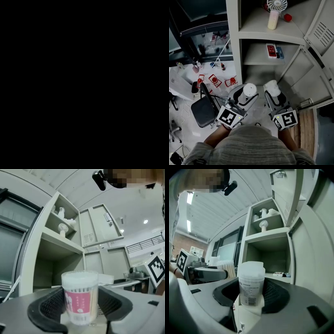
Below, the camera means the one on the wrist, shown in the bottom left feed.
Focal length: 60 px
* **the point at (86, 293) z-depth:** 6 centimeters
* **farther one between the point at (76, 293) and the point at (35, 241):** The point at (35, 241)
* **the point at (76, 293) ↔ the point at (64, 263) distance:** 45 centimeters
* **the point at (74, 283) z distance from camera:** 6 centimeters
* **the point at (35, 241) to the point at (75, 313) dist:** 21 centimeters
